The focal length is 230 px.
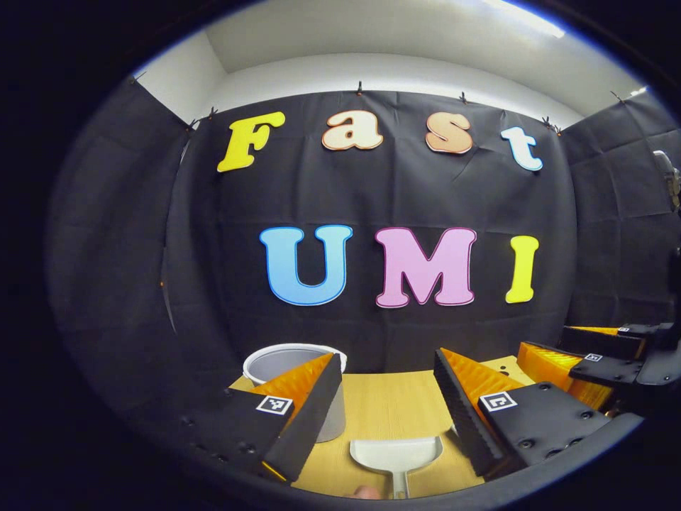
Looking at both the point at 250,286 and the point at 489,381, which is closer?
the point at 489,381

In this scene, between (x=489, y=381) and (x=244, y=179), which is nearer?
(x=489, y=381)

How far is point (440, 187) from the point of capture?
17.42 inches

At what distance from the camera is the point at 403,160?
45.4 centimetres

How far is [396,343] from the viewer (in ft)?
1.56

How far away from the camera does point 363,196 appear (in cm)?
47.2

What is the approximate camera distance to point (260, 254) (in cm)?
51.0

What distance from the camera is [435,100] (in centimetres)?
44.3

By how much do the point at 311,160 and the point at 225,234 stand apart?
0.951ft

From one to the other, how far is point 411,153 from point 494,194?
0.23 meters

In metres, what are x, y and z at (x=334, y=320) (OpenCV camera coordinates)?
(-0.017, 0.165, 0.494)

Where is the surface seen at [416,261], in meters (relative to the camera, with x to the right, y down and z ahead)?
(0.160, 0.014, 0.458)

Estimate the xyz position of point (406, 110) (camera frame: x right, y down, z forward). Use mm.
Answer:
(149, -429, 456)

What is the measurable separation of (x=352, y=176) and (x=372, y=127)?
15.9 centimetres

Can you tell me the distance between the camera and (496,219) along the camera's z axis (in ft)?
1.41

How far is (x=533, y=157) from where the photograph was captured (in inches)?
15.49

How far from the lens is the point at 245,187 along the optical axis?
1.673 ft

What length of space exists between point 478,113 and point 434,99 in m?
0.13

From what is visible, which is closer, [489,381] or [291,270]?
[489,381]

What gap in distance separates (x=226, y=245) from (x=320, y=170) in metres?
0.30

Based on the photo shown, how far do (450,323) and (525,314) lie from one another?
0.704ft
